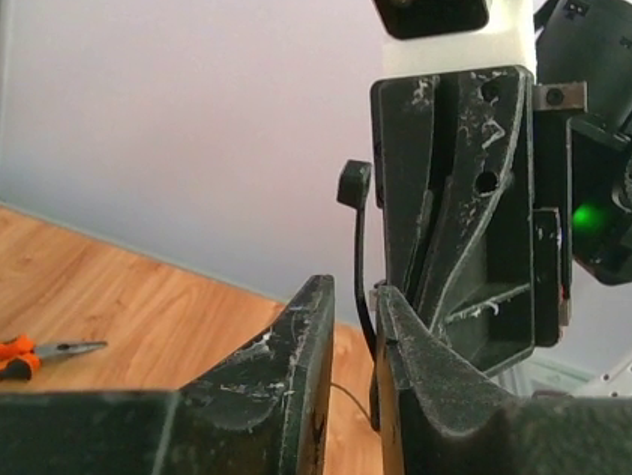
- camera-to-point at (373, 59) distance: 0.685 m
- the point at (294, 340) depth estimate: 0.103 m
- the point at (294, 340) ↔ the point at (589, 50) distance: 0.223 m
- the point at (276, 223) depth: 0.802 m
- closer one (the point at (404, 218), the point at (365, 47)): the point at (404, 218)
